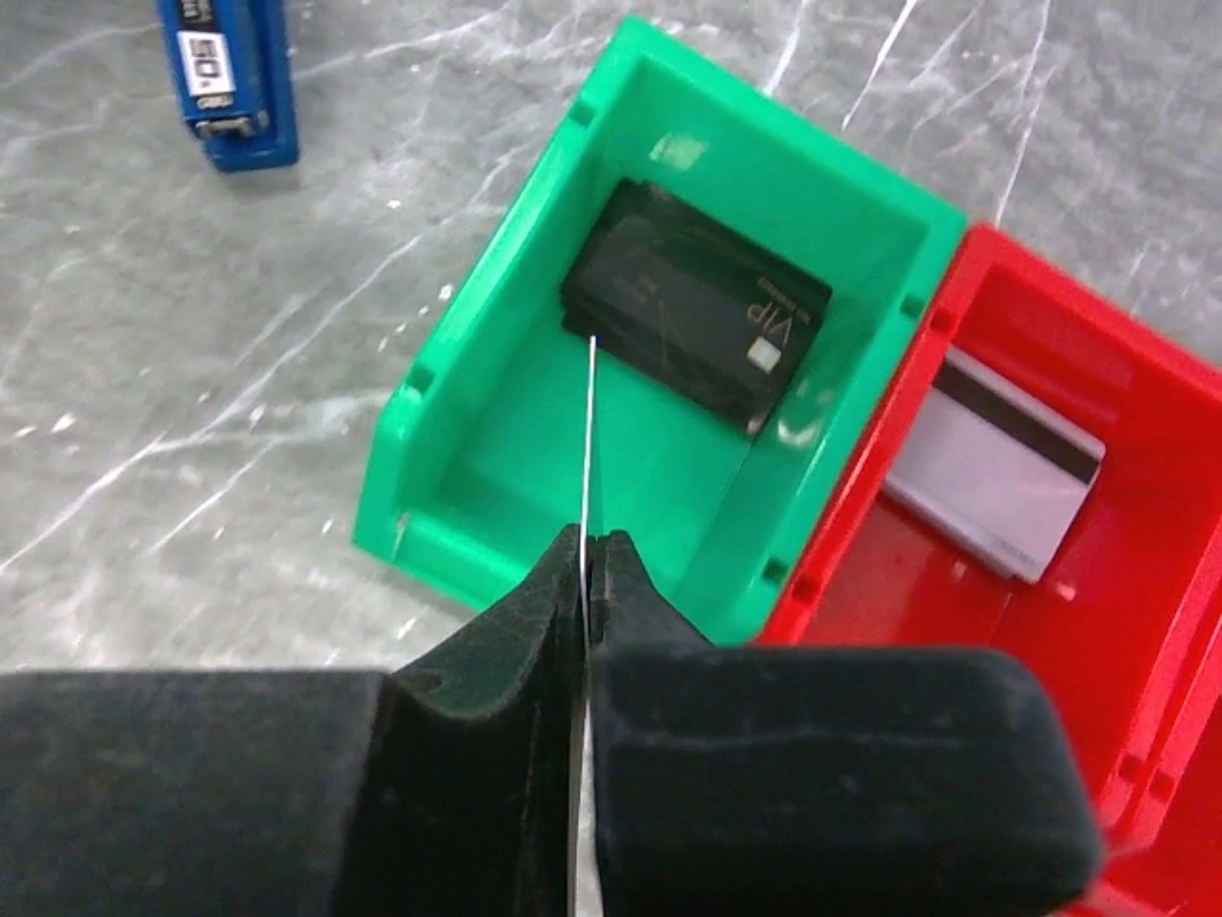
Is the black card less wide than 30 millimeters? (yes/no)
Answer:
No
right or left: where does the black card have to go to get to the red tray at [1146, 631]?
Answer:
Right
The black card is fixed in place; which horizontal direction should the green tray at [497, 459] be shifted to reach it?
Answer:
Right
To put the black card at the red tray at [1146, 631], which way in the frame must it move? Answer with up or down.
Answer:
Down
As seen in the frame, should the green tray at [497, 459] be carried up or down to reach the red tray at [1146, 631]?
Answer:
Down
